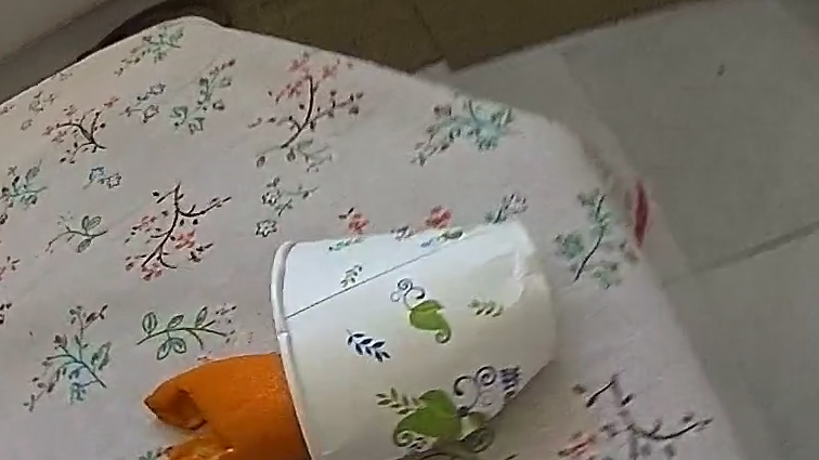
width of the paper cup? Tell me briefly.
The paper cup is roughly 0.079 m across.
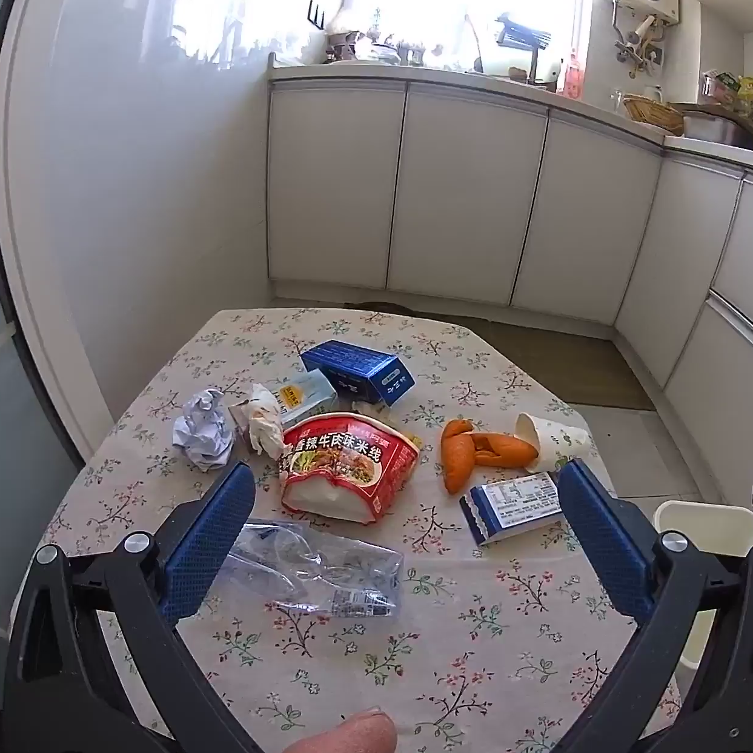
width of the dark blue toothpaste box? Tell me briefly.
The dark blue toothpaste box is roughly 0.062 m across.
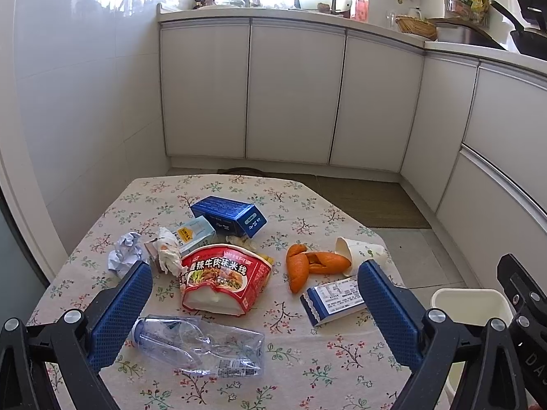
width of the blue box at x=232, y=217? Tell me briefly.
The blue box at x=232, y=217 is roughly 0.063 m across.
